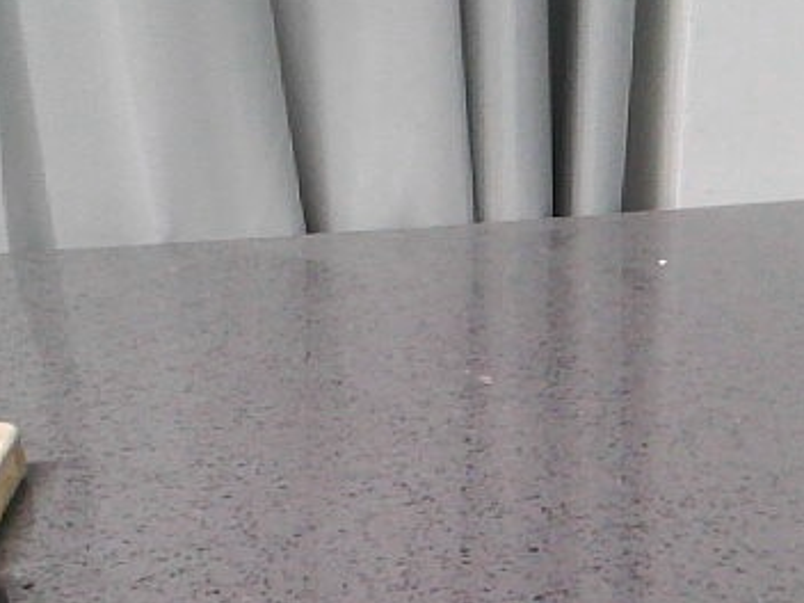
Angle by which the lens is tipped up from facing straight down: 73 degrees
